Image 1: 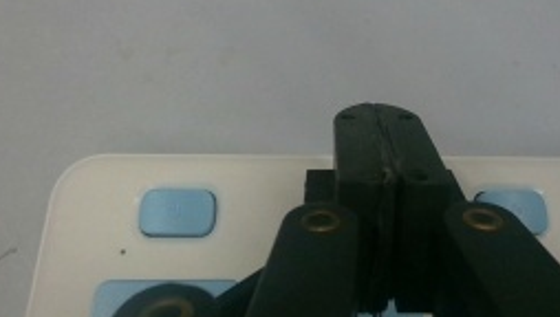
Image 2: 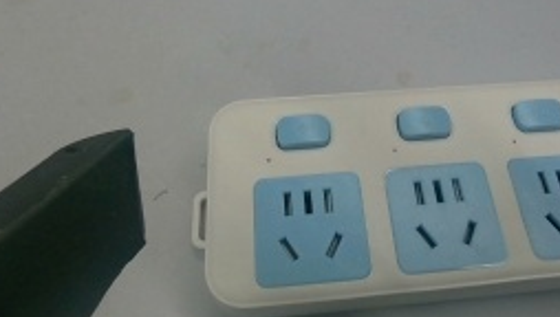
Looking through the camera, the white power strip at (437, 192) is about 0.15m away.
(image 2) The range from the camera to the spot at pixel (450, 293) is 0.14m.
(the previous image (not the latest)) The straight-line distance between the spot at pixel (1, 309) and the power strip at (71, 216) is 0.04m.
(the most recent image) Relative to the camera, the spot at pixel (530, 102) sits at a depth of 0.16m.
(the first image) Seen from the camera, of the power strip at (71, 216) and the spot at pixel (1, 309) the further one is the spot at pixel (1, 309).
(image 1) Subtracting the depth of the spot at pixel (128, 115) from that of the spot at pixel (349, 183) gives -0.09m.
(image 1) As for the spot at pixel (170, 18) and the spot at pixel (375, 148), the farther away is the spot at pixel (170, 18).
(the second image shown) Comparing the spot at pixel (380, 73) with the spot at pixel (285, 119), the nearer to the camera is the spot at pixel (285, 119).
